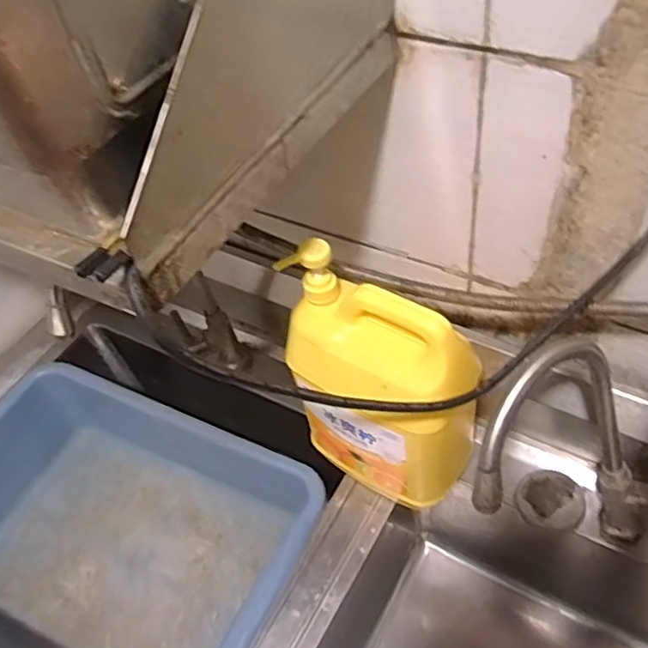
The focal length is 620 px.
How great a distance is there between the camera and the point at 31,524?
955 millimetres

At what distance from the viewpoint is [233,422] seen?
1.142m

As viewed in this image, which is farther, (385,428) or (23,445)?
(23,445)

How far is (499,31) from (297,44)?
16.8 centimetres

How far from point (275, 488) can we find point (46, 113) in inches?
28.21

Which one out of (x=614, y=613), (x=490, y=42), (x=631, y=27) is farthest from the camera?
(x=614, y=613)

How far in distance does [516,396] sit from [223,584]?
1.949 feet

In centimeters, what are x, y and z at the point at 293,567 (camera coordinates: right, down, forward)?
(-3.5, 29.0, 71.1)

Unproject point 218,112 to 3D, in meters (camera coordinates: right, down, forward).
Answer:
(-0.059, -0.120, 0.382)

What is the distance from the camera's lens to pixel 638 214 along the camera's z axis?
0.525m

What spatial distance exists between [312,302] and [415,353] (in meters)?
0.120

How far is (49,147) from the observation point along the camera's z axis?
0.320 meters

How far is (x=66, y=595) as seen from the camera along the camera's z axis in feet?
2.892

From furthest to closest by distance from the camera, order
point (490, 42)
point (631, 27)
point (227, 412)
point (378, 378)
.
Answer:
point (227, 412)
point (378, 378)
point (490, 42)
point (631, 27)

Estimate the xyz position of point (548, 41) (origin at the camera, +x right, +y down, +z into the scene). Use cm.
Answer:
(17.0, -20.9, 47.2)

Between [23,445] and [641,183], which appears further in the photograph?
[23,445]

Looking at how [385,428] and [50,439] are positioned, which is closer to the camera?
[385,428]

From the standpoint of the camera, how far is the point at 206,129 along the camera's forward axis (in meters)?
0.375

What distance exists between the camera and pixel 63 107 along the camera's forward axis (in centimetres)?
31.6

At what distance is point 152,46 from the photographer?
34.5 cm

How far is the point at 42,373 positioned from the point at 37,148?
28.36 inches

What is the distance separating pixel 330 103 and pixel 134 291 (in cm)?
21.9

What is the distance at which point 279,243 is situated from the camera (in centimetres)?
68.7
